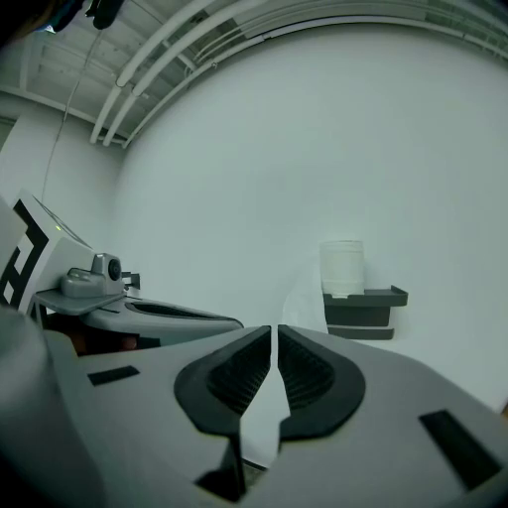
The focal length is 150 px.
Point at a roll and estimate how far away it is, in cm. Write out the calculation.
Pixel: (341, 269)
Endpoints: (342, 240), (342, 298)
Apparent size = 298 - 240 = 58 px
Real size ≈ 10.1 cm
Distance = focal length × real size / apparent size = 150 × 10.1 / 58 = 26.1 cm
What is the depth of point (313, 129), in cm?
37.1
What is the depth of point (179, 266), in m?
0.555
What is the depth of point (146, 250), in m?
0.692
